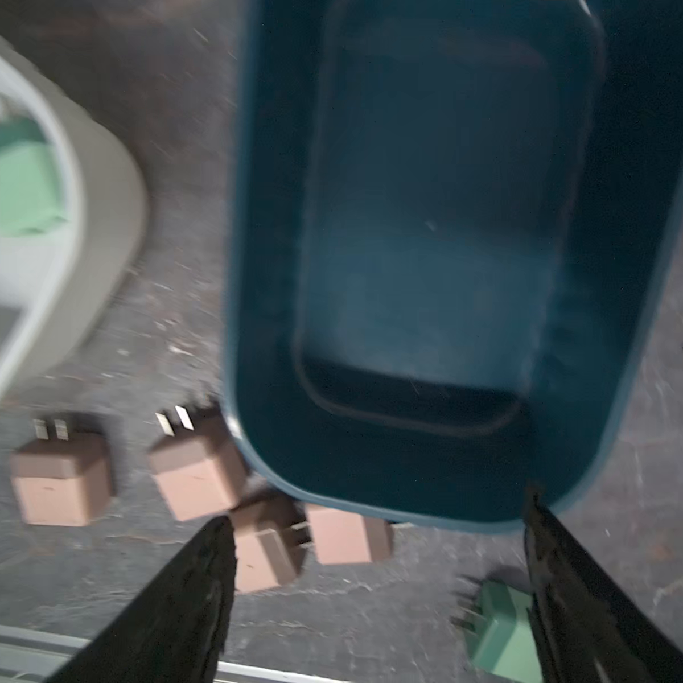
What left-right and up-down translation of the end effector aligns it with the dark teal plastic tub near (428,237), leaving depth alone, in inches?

Right 1.1 inches and up 1.5 inches.

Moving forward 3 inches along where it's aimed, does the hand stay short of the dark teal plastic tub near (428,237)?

Yes.

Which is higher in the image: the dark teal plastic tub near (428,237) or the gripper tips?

The dark teal plastic tub near (428,237).

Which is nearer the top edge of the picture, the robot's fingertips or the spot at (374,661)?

The robot's fingertips.

